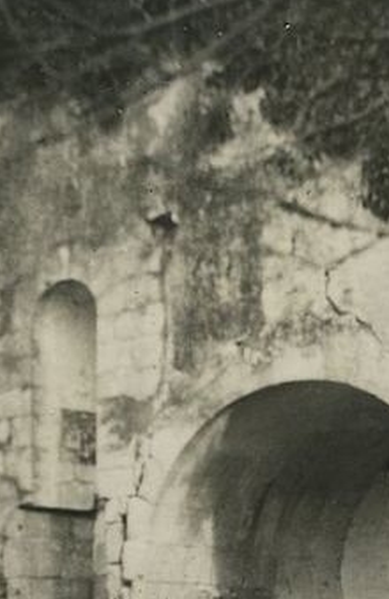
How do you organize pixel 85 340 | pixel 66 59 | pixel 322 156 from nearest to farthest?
pixel 66 59
pixel 322 156
pixel 85 340

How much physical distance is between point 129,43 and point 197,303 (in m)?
5.79

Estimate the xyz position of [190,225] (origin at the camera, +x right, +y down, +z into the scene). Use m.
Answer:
(-0.03, -0.54, 10.09)

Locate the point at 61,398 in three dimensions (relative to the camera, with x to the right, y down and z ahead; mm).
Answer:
(-1064, 789, 10915)

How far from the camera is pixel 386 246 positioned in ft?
29.8

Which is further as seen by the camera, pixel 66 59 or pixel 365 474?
pixel 365 474

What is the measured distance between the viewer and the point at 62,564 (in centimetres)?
1060

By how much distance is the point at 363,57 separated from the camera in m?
4.83

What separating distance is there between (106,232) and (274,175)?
1.54 m

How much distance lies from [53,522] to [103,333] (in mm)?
1561

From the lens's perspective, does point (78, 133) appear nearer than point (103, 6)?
No

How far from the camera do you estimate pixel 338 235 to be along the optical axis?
9.33m

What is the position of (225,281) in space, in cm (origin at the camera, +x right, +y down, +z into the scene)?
(22, -13, 983)

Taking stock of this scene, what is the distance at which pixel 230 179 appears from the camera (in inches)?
391

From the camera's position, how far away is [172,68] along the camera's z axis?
10.2 m

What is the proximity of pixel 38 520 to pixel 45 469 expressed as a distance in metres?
0.41

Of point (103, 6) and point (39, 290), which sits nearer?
point (103, 6)

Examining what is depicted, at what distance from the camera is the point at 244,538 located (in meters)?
10.3

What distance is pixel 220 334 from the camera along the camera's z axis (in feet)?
32.0

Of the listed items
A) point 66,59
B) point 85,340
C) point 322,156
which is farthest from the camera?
point 85,340

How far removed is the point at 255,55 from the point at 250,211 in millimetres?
1120

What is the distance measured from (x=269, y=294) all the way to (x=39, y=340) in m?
2.23

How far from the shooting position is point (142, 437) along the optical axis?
10.0 metres
